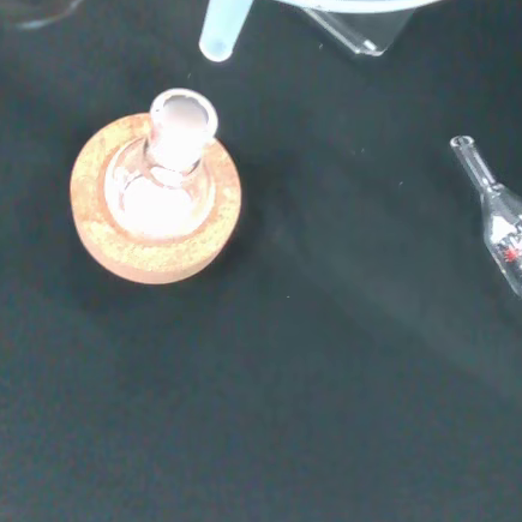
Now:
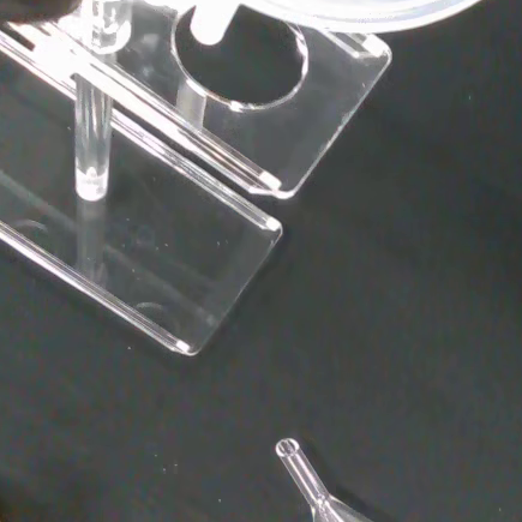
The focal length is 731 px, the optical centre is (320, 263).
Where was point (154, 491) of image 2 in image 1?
[347, 167]
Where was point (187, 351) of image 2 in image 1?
[374, 50]
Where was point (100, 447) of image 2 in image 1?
[300, 126]
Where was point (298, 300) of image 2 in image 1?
[465, 19]
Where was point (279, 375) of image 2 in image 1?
[449, 83]
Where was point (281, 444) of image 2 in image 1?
[455, 138]
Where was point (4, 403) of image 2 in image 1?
[219, 80]
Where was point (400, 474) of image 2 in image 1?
out of view
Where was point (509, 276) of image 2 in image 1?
out of view
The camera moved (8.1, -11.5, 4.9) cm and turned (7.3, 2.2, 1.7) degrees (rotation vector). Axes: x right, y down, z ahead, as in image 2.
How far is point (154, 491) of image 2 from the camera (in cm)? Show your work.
Same point in image 1: (347, 167)
Lens distortion: small
Without the rotation = (347, 167) rotated by (-7.3, -2.2, -1.7) degrees = (317, 260)
Disparity in y = 260 - 491 = -231 px
Pixels from centre = 260 - 263 = -3 px
Depth = (focal length * move down - pixels from centre * move ahead) / disparity = (731 * (-11.5) - (-3) * 4.9) / (-231) = (-8406.5 - (-14.7)) / (-231) = -8391.8 / (-231) = 36.3 cm
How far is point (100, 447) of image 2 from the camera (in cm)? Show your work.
Same point in image 1: (300, 126)
Lens distortion: small
Without the rotation = (300, 126) rotated by (-7.3, -2.2, -1.7) degrees = (270, 222)
Disparity in y = 222 - 447 = -225 px
Pixels from centre = 222 - 263 = -41 px
Depth = (focal length * move down - pixels from centre * move ahead) / disparity = (731 * (-11.5) - (-41) * 4.9) / (-225) = (-8406.5 - (-200.9)) / (-225) = -8205.6 / (-225) = 36.5 cm
